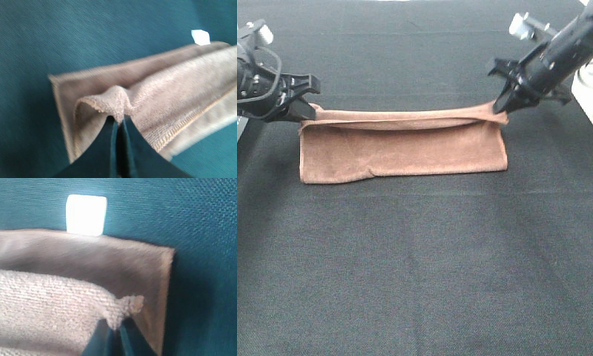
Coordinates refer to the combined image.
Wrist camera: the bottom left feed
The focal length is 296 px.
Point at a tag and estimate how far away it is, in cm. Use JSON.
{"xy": [86, 214], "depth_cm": 19.1}
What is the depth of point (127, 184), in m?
0.182
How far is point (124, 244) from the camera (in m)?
0.178
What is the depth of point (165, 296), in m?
0.168
